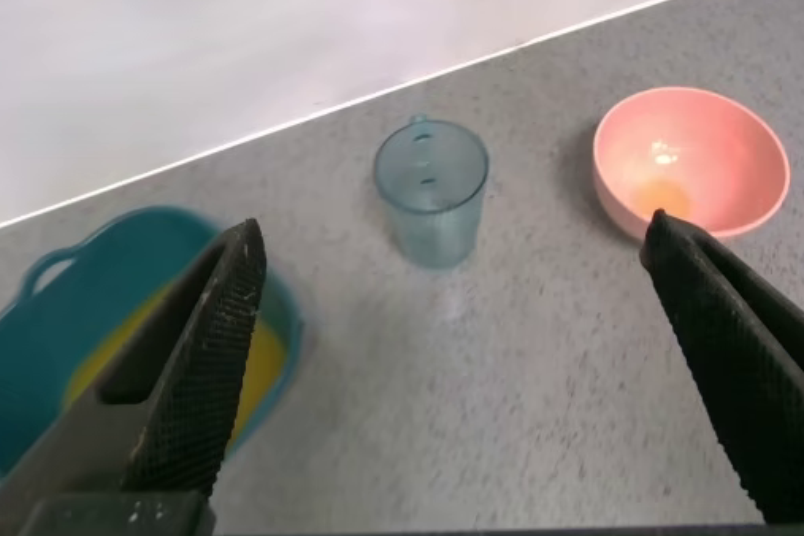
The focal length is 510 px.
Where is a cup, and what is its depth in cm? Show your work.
Position in the image: (432, 162)
Edges: (415, 262), (439, 121)
Span in the image = sqrt((439 - 415)^2 + (262 - 121)^2) = 143 px
Real span: about 12.0 cm
Depth = focal length * real span / span in the image = 510 * 12.0 / 143 = 42.8 cm
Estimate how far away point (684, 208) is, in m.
0.45
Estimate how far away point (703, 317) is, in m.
0.10
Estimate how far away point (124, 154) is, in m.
0.51
